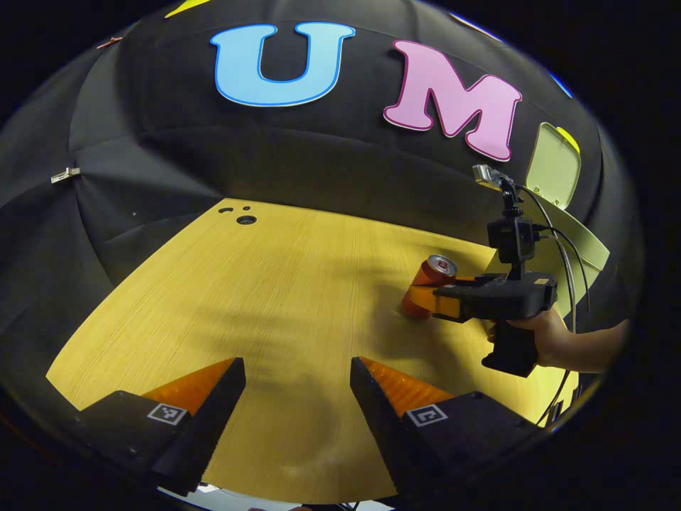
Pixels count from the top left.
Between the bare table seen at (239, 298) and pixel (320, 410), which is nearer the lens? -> Pixel (320, 410)
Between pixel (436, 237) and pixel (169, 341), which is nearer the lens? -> Pixel (169, 341)
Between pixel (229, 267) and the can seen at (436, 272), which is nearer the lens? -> The can seen at (436, 272)
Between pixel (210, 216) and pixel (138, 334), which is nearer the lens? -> Pixel (138, 334)
